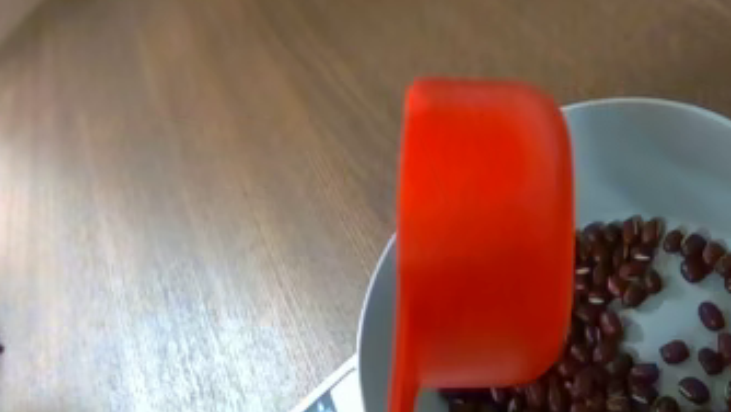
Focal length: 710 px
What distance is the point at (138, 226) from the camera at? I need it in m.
0.478m
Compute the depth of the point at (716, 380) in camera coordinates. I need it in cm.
17.9cm
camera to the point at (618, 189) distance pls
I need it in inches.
8.4in
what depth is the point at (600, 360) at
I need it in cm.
19.6cm
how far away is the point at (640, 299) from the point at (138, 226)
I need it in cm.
35.9cm
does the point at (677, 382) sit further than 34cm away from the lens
nope
